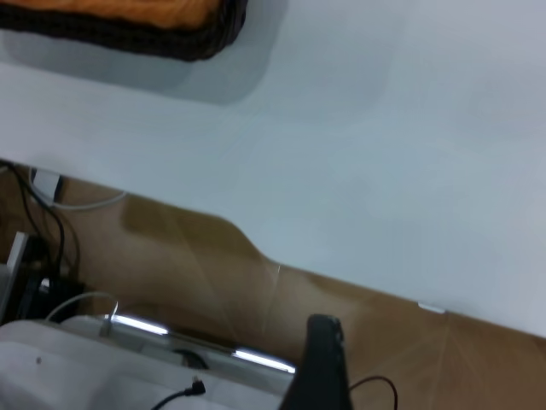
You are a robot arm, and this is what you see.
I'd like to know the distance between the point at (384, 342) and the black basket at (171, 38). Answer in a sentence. The point at (384, 342) and the black basket at (171, 38) sit about 85.4 cm from each other.
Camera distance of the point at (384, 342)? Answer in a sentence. The z-distance from the camera to the point at (384, 342) is 108.9 cm.
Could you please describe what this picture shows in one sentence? A white tabletop with part of a dark woven basket holding something orange is seen from above, with a brown floor, cables and some white and black equipment below it.
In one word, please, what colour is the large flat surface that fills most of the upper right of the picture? White
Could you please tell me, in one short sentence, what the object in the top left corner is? It is a dark woven basket with orange material inside.
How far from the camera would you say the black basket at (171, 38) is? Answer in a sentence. From the viewpoint of this photo, the black basket at (171, 38) is 41.4 cm away.
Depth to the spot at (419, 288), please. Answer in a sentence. Looking through the camera, the spot at (419, 288) is about 41.9 cm away.
